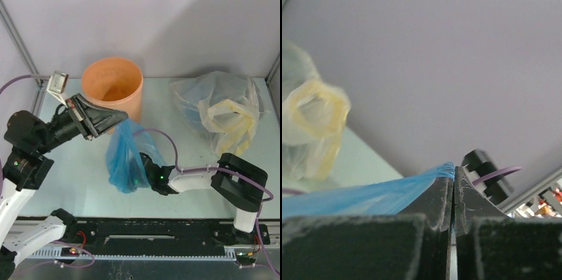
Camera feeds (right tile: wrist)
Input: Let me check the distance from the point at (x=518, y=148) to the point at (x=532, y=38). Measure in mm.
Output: 351 millimeters
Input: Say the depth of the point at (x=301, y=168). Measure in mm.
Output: 598 millimeters
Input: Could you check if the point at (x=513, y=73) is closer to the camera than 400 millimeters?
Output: nope
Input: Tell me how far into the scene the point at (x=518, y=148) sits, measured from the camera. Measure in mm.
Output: 820 millimeters
